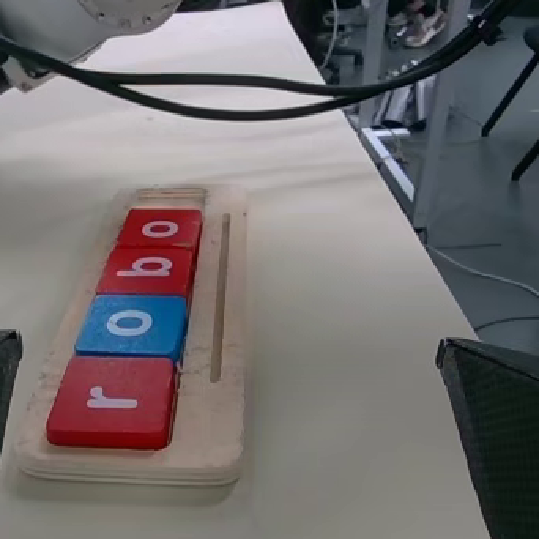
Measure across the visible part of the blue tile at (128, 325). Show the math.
Physical size ≈ 3.3 cm
Endpoints: (83, 323), (184, 329)
Apparent size = sqrt((184 - 83)^2 + (329 - 323)^2) = 101 px
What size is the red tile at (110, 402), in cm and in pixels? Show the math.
Physical size ≈ 3.3 cm
Endpoints: (55, 400), (173, 405)
Apparent size = sqrt((173 - 55)^2 + (405 - 400)^2) = 118 px
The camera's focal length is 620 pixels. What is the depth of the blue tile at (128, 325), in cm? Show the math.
Distance from the camera = focal length * physical size / apparent size = 620 * 3.3 / 101 = 20.3 cm
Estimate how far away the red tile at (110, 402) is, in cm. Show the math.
Distance from the camera = focal length * physical size / apparent size = 620 * 3.3 / 118 = 17.3 cm
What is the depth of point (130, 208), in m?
0.277
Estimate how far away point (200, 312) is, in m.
0.207
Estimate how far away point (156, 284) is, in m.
0.216
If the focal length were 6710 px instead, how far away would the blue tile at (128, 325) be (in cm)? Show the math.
Distance from the camera = focal length * physical size / apparent size = 6710 * 3.3 / 101 = 219.2 cm
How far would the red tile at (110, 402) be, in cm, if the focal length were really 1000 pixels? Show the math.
Distance from the camera = focal length * physical size / apparent size = 1000 * 3.3 / 118 = 28.0 cm
